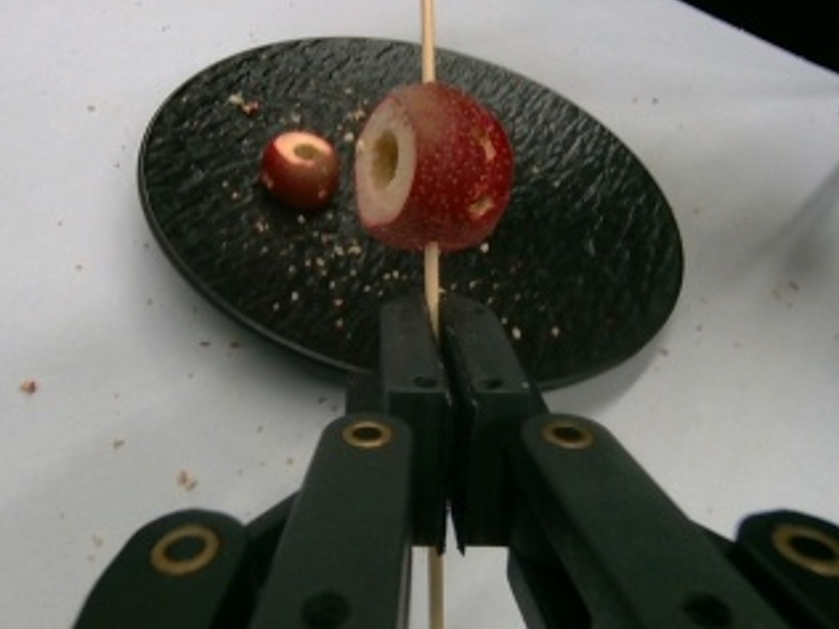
Question: Would you say the round black plate or the cored red fruit near (431, 144) is farther from the camera?
Answer: round black plate

Question: Is the cored red fruit near (431, 144)'s width bigger than 6 centimeters? True or false?
Answer: False.

